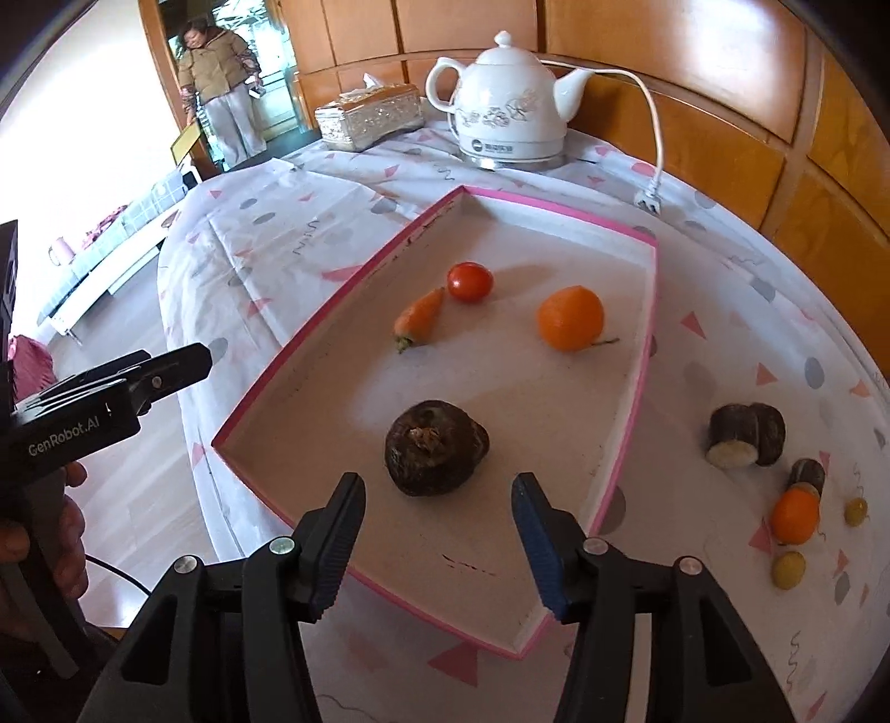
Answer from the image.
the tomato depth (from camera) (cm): 21
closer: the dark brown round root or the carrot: dark brown round root
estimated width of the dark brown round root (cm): 4
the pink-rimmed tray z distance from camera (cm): 15
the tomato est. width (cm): 3
